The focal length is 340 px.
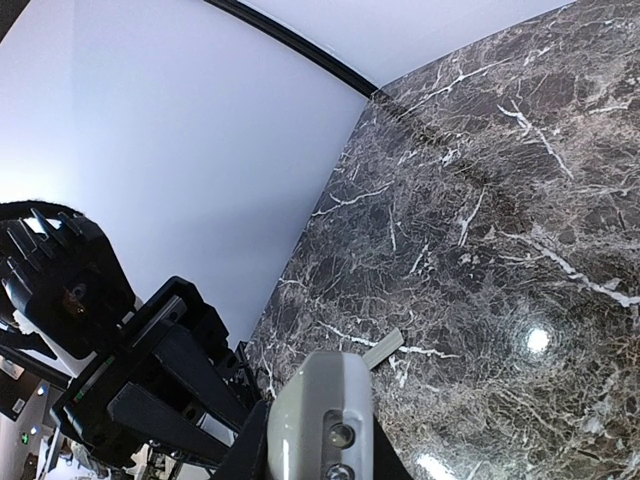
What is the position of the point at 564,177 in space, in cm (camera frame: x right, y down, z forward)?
(22.4, -5.6, 24.2)

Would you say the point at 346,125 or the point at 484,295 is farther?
the point at 346,125

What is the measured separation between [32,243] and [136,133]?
71.2 cm

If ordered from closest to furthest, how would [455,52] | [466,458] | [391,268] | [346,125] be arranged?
[466,458] → [391,268] → [455,52] → [346,125]

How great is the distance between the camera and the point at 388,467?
0.195ft

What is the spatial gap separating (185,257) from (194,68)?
1.442 ft

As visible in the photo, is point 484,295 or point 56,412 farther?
point 484,295

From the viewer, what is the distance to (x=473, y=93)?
1.369 ft

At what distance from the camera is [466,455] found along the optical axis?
0.212 m

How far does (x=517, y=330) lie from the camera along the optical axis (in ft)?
0.756

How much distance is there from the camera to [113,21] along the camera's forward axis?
616 millimetres

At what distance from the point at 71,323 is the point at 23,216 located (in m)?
0.038

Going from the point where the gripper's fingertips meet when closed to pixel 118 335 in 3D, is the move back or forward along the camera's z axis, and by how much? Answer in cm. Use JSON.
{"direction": "forward", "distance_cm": 4.7}

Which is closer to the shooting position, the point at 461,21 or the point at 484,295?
the point at 484,295

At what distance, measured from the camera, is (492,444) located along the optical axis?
0.652ft

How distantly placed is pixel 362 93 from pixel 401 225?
1.721 feet

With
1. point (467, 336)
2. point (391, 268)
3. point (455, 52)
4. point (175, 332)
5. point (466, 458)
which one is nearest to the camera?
point (175, 332)

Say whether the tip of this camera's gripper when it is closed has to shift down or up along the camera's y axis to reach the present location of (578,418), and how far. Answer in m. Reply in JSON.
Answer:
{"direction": "down", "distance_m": 0.063}

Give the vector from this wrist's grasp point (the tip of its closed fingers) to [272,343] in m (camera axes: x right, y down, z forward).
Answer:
(-0.074, 0.145, 0.544)

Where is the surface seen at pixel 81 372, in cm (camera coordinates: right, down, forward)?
(-10.7, 6.1, 12.7)

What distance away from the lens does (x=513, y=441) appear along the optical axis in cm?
18.6

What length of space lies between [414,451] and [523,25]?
551 millimetres

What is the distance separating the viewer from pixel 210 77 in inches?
28.06

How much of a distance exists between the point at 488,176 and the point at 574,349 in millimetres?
212

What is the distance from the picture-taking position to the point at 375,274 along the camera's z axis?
0.446 metres

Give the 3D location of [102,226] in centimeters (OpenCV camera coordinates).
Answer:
(-46.0, -3.2, 66.2)

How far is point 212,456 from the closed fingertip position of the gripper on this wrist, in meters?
0.052
